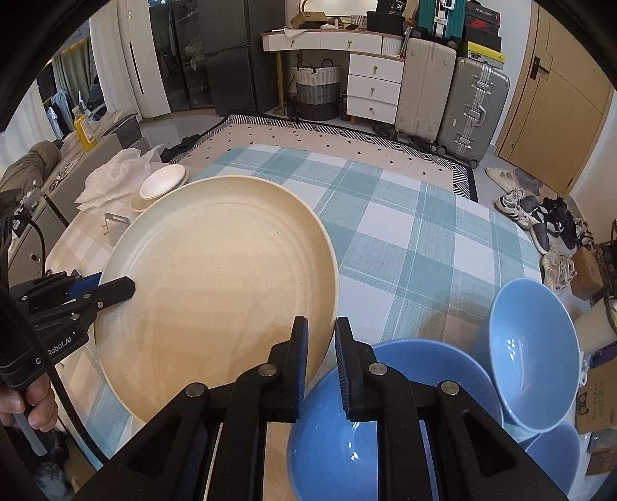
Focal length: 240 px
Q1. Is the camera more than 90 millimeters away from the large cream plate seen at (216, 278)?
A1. yes

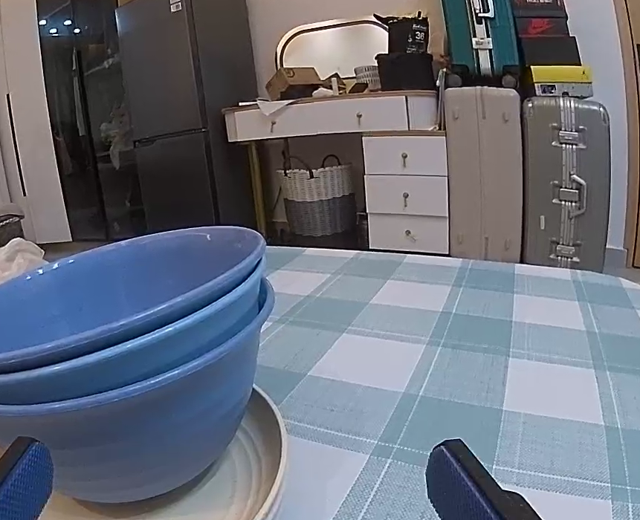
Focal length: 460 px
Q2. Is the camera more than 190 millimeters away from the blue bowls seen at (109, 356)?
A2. no

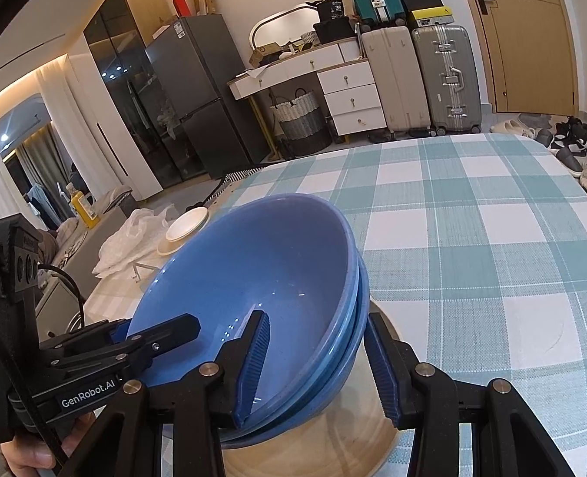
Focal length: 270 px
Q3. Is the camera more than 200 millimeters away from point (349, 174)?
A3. yes

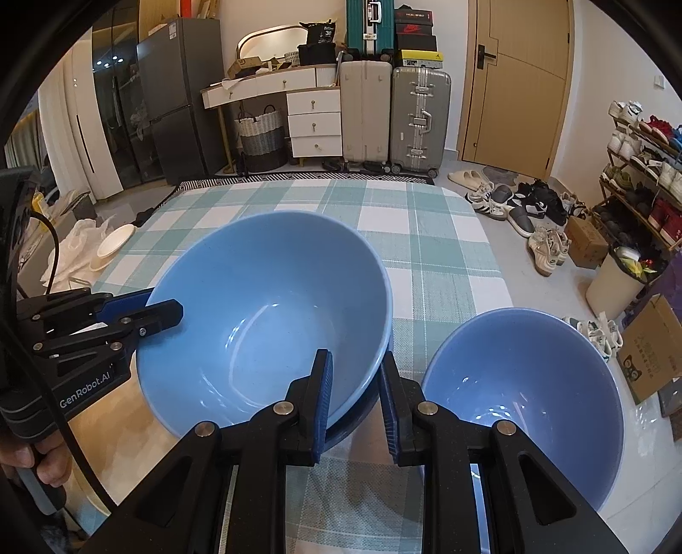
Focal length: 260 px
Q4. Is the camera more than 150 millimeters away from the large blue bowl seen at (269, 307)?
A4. yes

